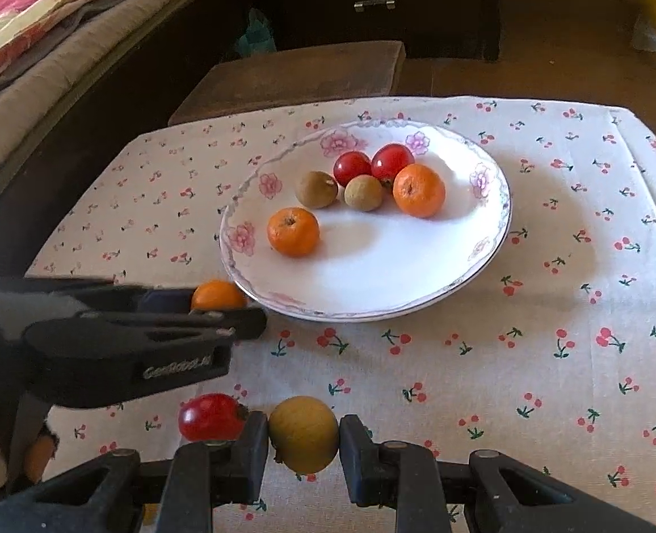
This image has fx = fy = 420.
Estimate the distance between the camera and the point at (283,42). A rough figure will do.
That's 38 in.
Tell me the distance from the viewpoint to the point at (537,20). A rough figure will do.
The camera is 40 in from the point at (537,20).
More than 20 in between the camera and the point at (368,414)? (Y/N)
N
